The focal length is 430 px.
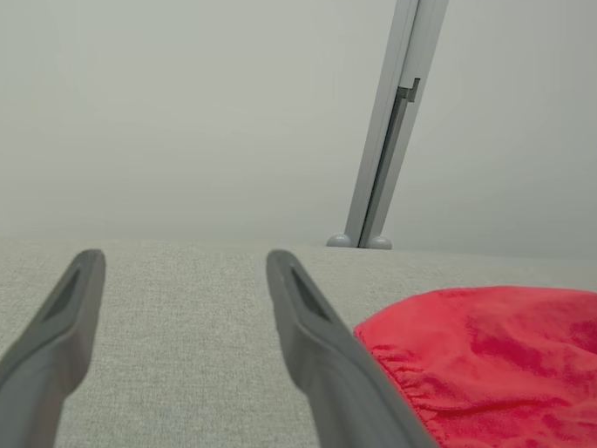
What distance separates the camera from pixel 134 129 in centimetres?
64.0

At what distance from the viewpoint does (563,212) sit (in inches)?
32.98

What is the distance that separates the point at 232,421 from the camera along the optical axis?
230mm

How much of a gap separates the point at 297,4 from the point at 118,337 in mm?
523

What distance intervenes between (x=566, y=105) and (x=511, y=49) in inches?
5.25

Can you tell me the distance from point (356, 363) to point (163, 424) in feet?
0.607

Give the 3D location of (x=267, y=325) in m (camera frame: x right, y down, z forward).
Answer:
(-0.023, 0.074, 0.312)

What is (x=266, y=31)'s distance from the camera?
2.024ft

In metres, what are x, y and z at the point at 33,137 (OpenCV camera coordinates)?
(-0.420, -0.142, 0.614)

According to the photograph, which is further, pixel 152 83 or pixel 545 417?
pixel 152 83

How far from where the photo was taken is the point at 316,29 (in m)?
0.629

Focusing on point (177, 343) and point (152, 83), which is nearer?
point (177, 343)

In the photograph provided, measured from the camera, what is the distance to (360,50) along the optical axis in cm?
65.4

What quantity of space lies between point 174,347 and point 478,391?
17.5cm

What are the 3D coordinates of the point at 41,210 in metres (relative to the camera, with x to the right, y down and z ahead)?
(-0.443, -0.025, 0.669)

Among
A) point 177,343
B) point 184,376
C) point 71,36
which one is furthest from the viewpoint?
point 71,36

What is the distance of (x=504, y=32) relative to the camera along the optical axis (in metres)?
0.681

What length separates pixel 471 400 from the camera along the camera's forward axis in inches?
9.40

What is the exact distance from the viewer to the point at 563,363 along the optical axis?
0.897 ft

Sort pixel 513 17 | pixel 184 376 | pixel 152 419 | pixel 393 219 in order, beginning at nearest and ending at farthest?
pixel 152 419, pixel 184 376, pixel 513 17, pixel 393 219

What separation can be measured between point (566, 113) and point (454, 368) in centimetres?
63.6

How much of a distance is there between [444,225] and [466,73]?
0.252m

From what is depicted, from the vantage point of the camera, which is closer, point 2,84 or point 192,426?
point 192,426
